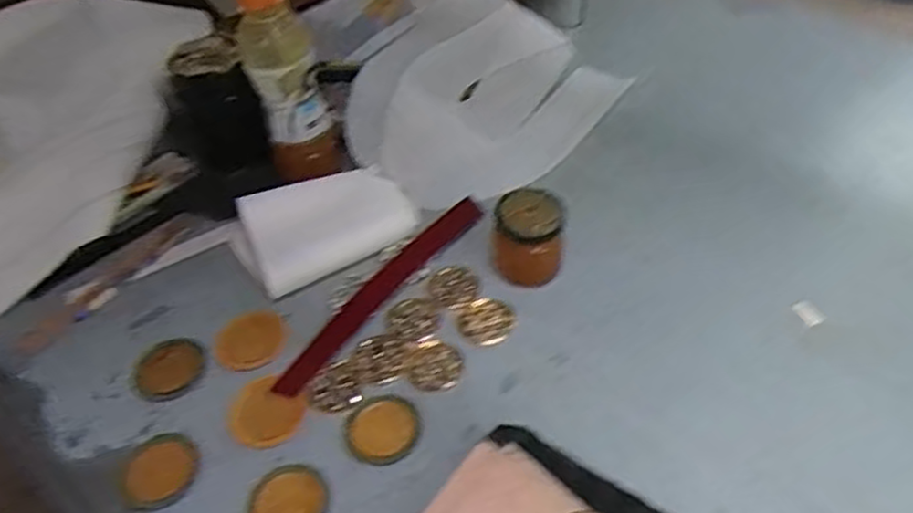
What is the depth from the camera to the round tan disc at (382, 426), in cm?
54.9
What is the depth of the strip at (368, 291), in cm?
64.0
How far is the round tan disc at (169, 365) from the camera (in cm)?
60.0
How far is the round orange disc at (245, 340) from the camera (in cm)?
61.9
